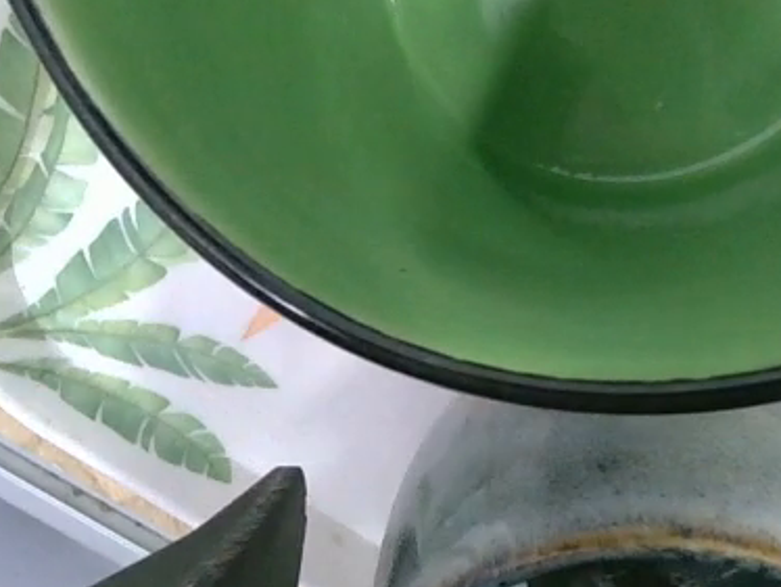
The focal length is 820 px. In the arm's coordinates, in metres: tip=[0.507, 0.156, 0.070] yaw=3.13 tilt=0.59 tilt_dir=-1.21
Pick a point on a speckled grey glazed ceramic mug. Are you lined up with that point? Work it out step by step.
Speckled grey glazed ceramic mug: pixel (715, 554)
Going straight down, the gripper lands at: (414, 490)
Error right in the image ≈ 0.048 m
Error up in the image ≈ 0.018 m (measured in the arm's xy plane; from this camera angle, the point appears below the landing spot)
Image right, in the arm's axes = (cos(yaw), sin(yaw)) = (cos(3.13), sin(3.13)) = (-1.000, 0.012)
Image up, in the arm's axes = (-sin(yaw), cos(yaw)) = (-0.012, -1.000)
Move = error right × image right + error up × image up = 0.048 × (-1.000, 0.012) + 0.018 × (-0.012, -1.000) = (-0.048, -0.017) m
Target = tip + move = (0.507, 0.156) + (-0.048, -0.017) = (0.459, 0.139) m
Distance to move = √((-0.048)² + (-0.017)²) = 0.051 m
Lined up (within 0.02 m)? 0.051 ≥ 0.02, so no
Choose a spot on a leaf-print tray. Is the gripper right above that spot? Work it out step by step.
Leaf-print tray: pixel (99, 331)
Going straight down, the gripper lands at: (414, 490)
Error right in the image ≈ -0.092 m
Error up in the image ≈ 0.014 m
Image right, in the arm's axes = (cos(yaw), sin(yaw)) = (cos(3.13), sin(3.13)) = (-1.000, 0.012)
Image up, in the arm's axes = (-sin(yaw), cos(yaw)) = (-0.012, -1.000)
Move = error right × image right + error up × image up = -0.092 × (-1.000, 0.012) + 0.014 × (-0.012, -1.000) = (0.092, -0.015) m
Target = tip + move = (0.507, 0.156) + (0.092, -0.015) = (0.599, 0.141) m
Distance to move = √(0.092² + (-0.015)²) = 0.093 m
Lined up (within 0.02 m)? 0.093 ≥ 0.02, so no
